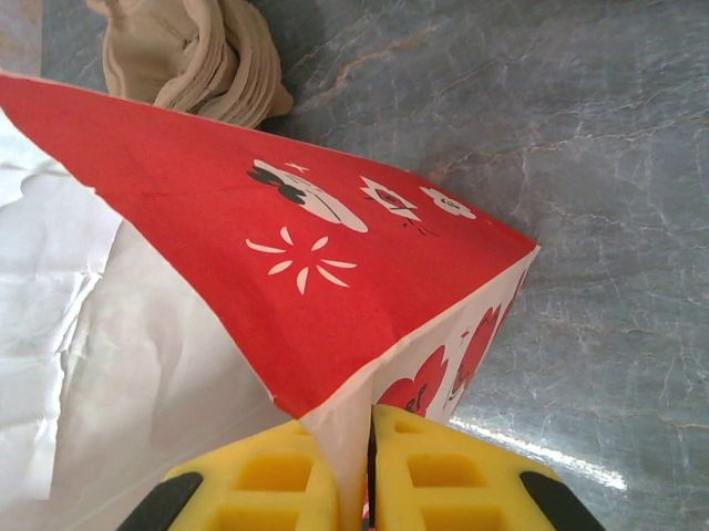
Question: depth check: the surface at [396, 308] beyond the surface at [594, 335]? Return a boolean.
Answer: False

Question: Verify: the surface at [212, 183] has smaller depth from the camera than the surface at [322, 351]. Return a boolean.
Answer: False

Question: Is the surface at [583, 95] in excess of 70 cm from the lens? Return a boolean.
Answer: False

